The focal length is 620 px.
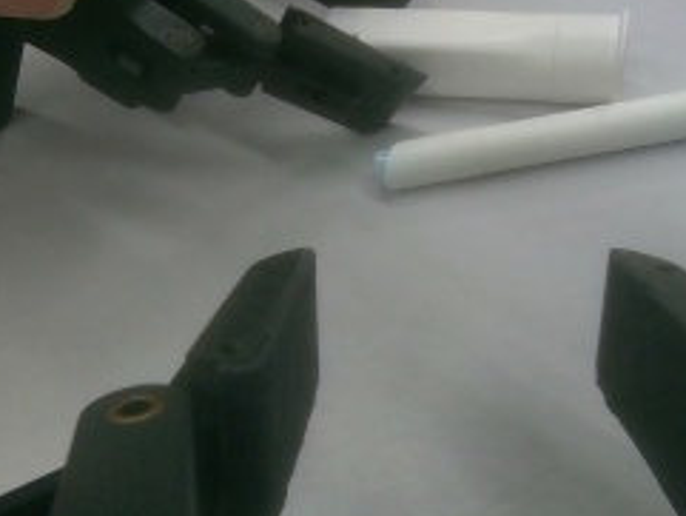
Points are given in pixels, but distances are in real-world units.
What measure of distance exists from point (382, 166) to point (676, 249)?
0.255 feet

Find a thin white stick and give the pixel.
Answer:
(641, 124)

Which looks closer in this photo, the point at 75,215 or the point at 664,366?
the point at 664,366

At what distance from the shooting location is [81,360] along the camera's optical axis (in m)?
0.16

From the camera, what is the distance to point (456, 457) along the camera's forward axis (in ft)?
0.41

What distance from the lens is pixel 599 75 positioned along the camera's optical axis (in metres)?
0.17

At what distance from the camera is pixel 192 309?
16.1cm

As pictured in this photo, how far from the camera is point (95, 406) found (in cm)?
6.9

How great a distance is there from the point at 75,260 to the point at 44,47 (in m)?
0.06

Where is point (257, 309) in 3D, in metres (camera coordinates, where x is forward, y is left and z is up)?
(0.082, 0.011, -0.007)

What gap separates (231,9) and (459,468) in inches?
4.47

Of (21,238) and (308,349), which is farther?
(21,238)

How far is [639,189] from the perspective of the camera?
0.510ft

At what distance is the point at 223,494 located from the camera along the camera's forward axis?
73mm

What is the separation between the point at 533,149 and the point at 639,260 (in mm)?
81

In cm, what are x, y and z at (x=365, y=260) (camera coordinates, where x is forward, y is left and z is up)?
(15.9, -0.6, -0.1)

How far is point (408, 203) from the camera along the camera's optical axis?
167mm

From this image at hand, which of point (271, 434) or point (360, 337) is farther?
point (360, 337)
